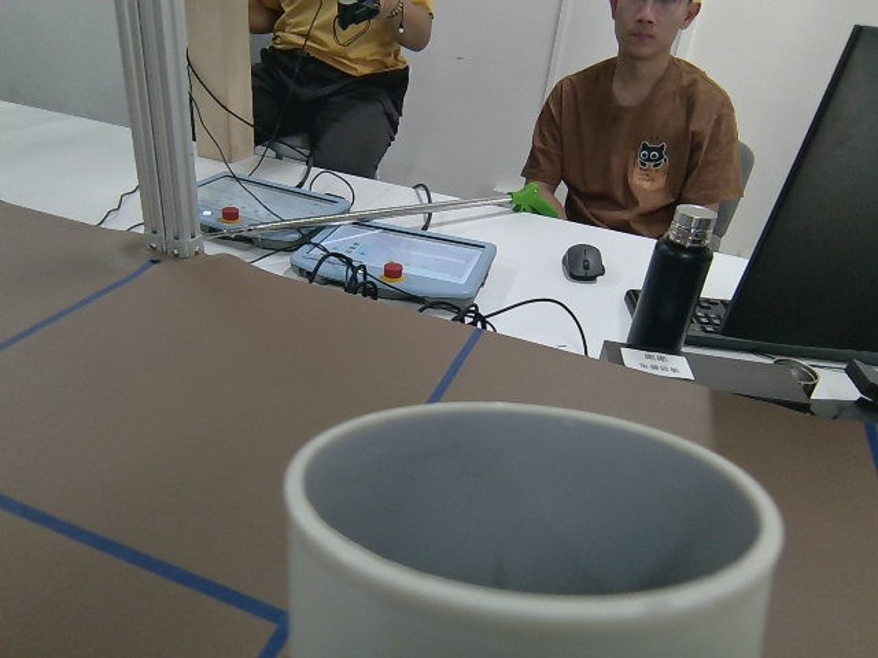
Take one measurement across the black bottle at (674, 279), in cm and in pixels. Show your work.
Real size ≈ 6.7 cm
Edge pixels: (648, 271), (701, 288)
Size in the image = sqrt((701 - 648)^2 + (288 - 271)^2) = 56 px
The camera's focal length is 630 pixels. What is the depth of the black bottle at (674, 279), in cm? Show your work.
Distance from the camera = focal length * real size / size in the image = 630 * 6.7 / 56 = 75.4 cm
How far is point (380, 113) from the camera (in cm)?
171.8
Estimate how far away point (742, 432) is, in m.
0.601
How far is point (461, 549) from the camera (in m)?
0.153
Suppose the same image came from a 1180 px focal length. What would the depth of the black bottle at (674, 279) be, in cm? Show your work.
Distance from the camera = focal length * real size / size in the image = 1180 * 6.7 / 56 = 141.2 cm
